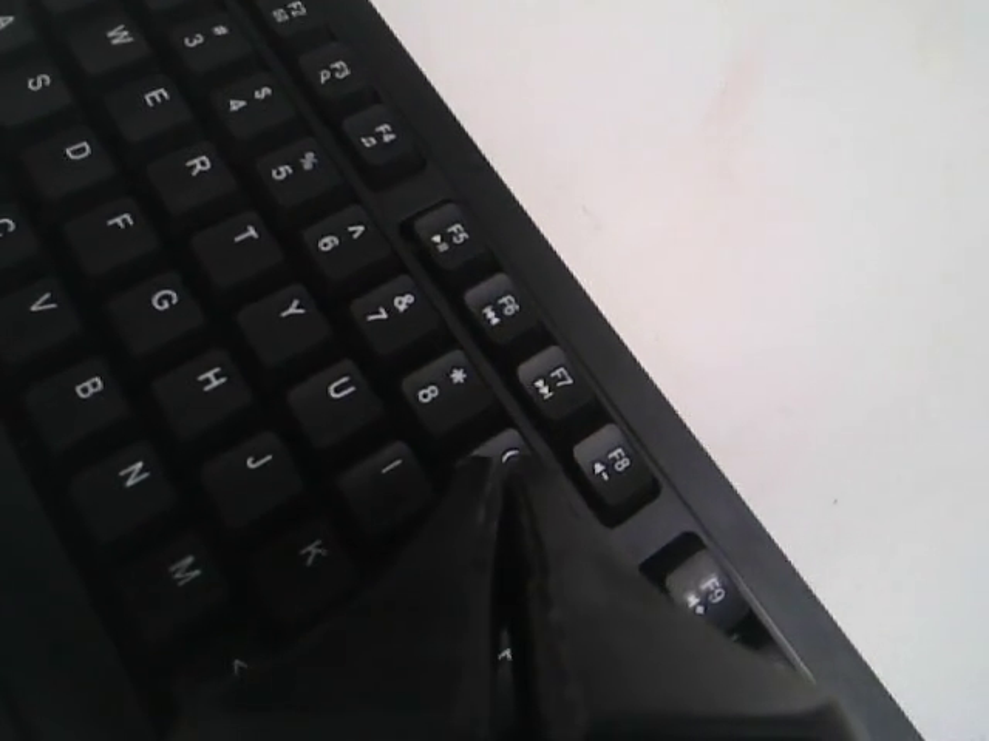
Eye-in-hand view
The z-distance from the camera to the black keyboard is 15.1 cm.
